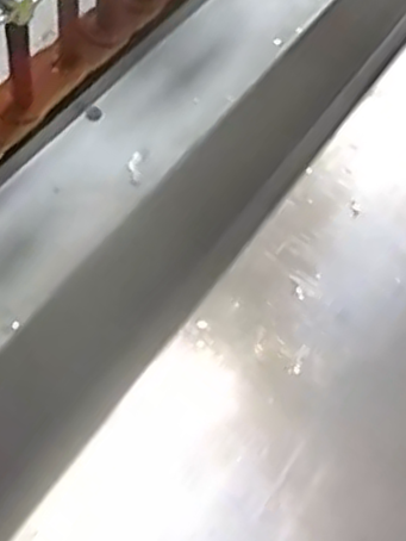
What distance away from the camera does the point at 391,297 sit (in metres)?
0.795

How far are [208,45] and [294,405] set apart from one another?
312mm

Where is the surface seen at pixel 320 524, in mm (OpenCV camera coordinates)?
(89, 192, 691)

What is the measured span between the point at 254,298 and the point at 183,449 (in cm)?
15.3

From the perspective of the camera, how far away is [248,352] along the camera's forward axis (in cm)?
76.1

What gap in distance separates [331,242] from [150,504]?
298 mm

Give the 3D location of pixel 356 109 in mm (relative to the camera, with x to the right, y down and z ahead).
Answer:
(169, -179, 942)

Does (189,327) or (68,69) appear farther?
(189,327)

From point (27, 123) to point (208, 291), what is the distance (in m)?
0.246

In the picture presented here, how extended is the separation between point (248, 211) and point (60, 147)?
0.779 feet

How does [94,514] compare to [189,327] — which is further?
[189,327]

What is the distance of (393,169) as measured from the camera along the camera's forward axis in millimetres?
893

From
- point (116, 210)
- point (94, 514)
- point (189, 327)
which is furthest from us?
point (189, 327)

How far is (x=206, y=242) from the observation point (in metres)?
0.782

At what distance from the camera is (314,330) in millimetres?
777

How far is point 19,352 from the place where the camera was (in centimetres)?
68.3

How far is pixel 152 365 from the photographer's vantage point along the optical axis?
735 mm

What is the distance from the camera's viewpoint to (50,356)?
0.690 metres

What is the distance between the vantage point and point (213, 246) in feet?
2.581

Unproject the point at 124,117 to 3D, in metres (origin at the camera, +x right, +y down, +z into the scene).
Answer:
(-0.062, -0.120, 0.656)

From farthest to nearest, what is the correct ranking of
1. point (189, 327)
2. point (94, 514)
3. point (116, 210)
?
point (189, 327)
point (94, 514)
point (116, 210)

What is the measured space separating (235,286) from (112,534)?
0.785 feet

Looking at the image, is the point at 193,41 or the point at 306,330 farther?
the point at 306,330
